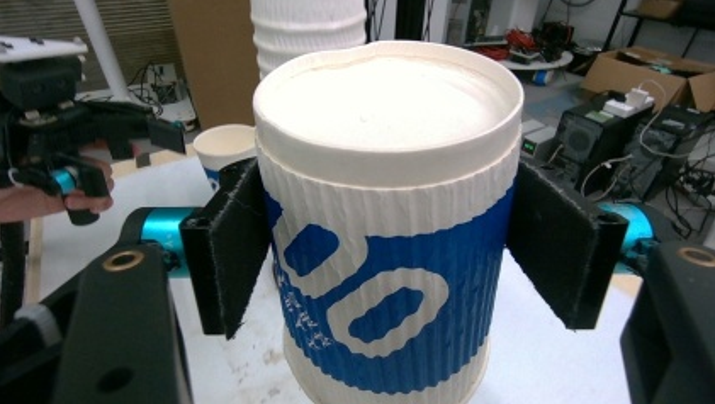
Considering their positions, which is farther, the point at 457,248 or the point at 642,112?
the point at 642,112

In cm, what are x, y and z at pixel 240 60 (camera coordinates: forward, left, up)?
(185.8, 59.3, 71.8)

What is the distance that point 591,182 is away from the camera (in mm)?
1510

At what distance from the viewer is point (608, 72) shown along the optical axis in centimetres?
214.1

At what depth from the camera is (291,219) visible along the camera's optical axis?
0.252 feet

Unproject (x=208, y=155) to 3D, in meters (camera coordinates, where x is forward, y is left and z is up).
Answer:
(0.417, 0.170, 0.053)

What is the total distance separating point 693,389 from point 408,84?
0.073 m

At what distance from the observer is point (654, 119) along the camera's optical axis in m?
1.400

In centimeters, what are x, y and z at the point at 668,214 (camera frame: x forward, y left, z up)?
(145.8, -123.6, -5.1)

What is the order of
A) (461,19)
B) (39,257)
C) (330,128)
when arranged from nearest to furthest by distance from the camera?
(330,128) < (39,257) < (461,19)

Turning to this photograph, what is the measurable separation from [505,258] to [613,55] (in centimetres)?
252.5

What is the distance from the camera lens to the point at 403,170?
6.4 cm

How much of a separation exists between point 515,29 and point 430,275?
303.5 centimetres

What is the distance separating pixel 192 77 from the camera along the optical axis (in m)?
1.878

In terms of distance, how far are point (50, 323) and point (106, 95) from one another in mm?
2570

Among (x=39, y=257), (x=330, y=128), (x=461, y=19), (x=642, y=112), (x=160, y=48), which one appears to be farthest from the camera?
(x=461, y=19)

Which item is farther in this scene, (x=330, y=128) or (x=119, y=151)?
(x=119, y=151)

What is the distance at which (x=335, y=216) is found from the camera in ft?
0.228

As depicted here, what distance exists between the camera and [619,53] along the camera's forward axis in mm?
2282

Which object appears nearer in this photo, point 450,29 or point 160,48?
point 160,48

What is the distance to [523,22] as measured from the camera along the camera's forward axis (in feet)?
8.870

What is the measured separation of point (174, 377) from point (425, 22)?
1.474 meters

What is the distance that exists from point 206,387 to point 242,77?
1.857 m
